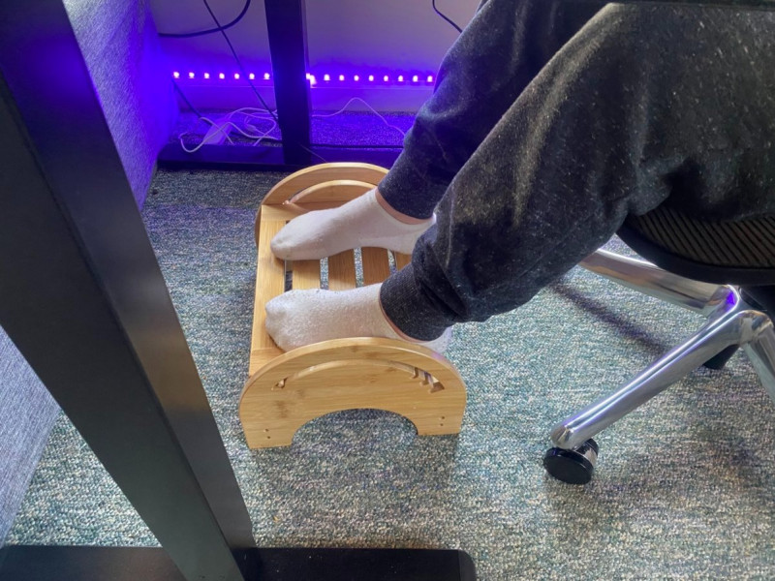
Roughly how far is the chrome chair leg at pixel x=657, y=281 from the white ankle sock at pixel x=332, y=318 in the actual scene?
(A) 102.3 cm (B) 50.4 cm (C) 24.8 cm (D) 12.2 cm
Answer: B
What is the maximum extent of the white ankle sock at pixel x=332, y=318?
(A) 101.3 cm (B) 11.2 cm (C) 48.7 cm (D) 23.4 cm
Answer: D
